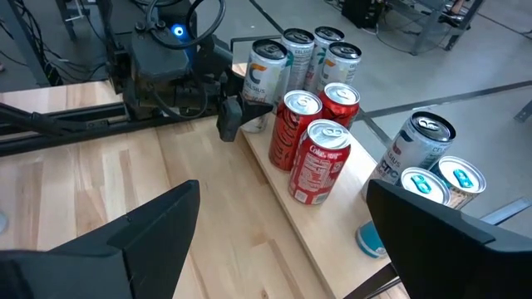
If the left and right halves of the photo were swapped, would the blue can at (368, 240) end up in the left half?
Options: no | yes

yes

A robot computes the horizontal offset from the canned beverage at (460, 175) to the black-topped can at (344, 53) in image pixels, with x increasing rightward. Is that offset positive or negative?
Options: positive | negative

negative

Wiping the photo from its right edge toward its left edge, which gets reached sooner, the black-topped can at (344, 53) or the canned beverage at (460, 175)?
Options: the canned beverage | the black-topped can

the canned beverage

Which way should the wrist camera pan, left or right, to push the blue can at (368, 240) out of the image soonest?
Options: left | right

left

